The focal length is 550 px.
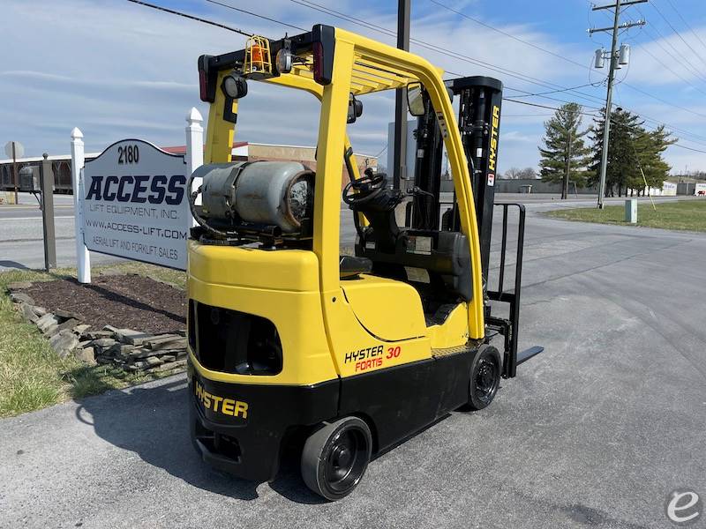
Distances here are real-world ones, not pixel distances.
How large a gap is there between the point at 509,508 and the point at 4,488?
2.94 m

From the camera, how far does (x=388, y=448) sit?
3619mm

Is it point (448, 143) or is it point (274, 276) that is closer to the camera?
point (274, 276)

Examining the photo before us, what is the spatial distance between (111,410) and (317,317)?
2422 mm

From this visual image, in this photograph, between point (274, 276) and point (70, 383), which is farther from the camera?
point (70, 383)

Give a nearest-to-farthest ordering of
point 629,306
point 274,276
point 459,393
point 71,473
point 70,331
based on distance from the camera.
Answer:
1. point 274,276
2. point 71,473
3. point 459,393
4. point 70,331
5. point 629,306

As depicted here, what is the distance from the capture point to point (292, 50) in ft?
10.2

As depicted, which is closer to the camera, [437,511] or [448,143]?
[437,511]

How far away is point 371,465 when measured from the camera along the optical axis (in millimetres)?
3555

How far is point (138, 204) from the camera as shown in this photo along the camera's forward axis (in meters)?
7.30

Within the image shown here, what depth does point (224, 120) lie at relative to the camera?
13.2 feet

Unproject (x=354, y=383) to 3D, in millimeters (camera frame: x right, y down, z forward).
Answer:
(8, 673, 3105)

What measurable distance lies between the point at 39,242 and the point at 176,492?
13.7 m

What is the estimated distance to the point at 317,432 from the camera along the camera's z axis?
306 centimetres

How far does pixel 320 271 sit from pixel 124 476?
1.84 m

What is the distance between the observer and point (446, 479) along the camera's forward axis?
11.2ft

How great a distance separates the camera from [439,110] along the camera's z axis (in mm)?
3691

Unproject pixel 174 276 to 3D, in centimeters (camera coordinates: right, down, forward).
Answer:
(-313, 21, 960)

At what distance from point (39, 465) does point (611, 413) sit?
4251mm

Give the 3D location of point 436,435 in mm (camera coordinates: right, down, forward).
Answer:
(609, 1253, 3998)

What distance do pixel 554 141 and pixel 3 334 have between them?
76.6 meters

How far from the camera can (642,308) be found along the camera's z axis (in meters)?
8.65

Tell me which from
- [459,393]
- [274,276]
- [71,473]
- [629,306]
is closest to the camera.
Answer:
[274,276]
